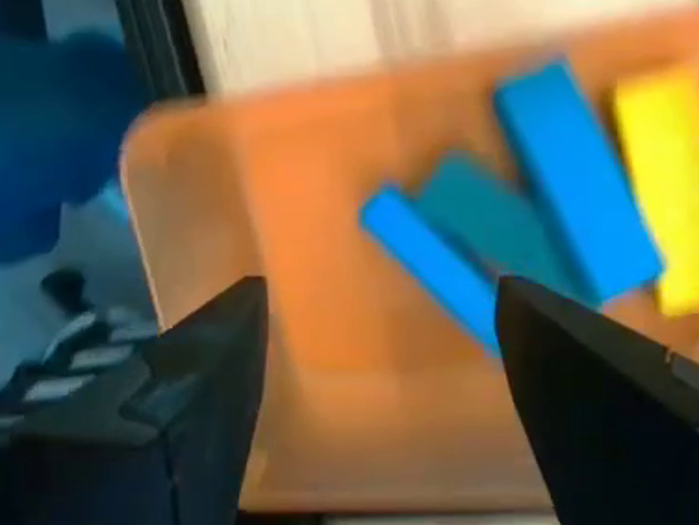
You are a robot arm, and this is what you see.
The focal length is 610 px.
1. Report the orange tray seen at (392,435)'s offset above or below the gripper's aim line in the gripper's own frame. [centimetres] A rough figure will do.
down 12
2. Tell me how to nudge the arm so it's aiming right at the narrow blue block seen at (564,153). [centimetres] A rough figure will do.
right 6 / up 1
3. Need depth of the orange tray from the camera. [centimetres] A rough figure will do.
25
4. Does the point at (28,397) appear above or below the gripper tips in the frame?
below
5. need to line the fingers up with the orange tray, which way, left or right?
right
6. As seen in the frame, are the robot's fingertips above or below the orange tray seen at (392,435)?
above
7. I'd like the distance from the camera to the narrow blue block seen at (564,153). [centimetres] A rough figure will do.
18
